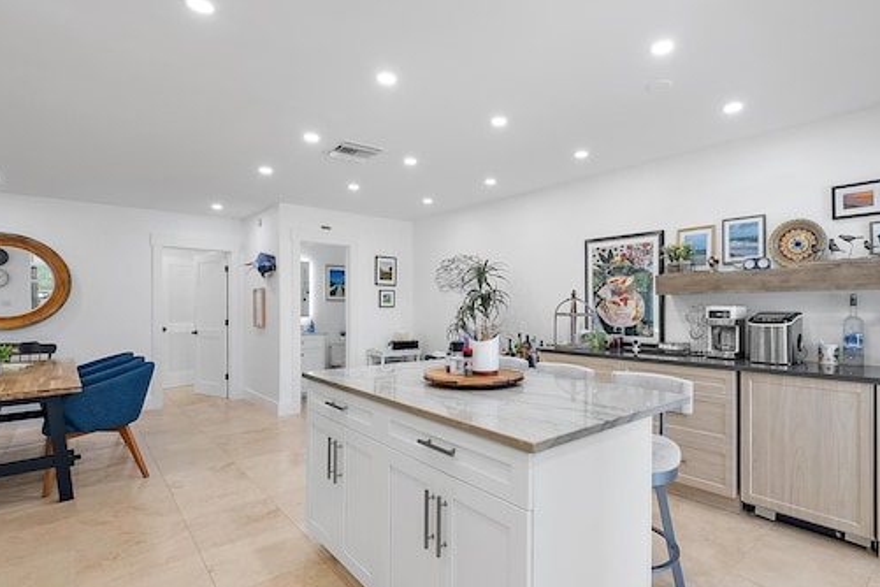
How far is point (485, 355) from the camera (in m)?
2.305
